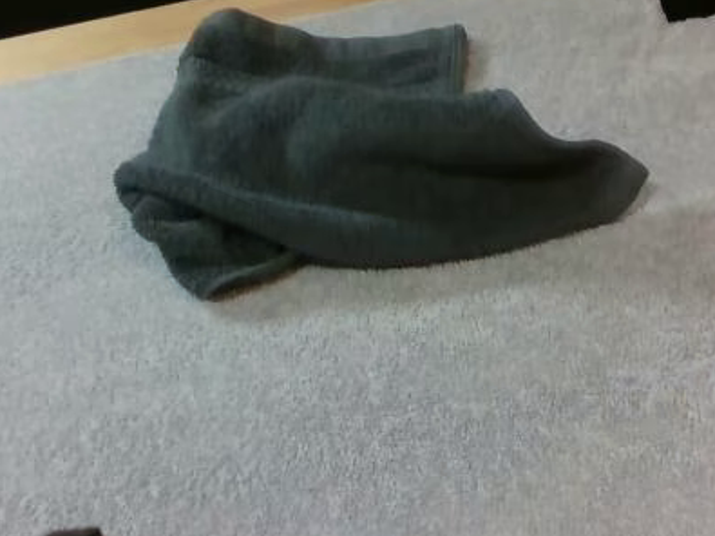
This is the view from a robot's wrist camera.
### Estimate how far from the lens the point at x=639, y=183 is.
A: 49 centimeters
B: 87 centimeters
A: 49 centimeters

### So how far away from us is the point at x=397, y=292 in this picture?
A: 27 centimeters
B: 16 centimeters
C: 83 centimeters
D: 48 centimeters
D: 48 centimeters

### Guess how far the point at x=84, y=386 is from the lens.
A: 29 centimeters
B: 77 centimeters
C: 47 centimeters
C: 47 centimeters

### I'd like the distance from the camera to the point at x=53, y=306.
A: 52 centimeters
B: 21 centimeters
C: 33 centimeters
A: 52 centimeters

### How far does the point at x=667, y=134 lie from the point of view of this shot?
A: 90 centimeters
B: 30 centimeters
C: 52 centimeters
C: 52 centimeters

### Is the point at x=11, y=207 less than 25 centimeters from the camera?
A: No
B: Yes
A: No

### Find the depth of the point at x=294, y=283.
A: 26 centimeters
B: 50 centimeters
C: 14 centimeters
B: 50 centimeters

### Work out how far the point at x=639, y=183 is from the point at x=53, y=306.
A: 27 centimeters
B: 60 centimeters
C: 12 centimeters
A: 27 centimeters

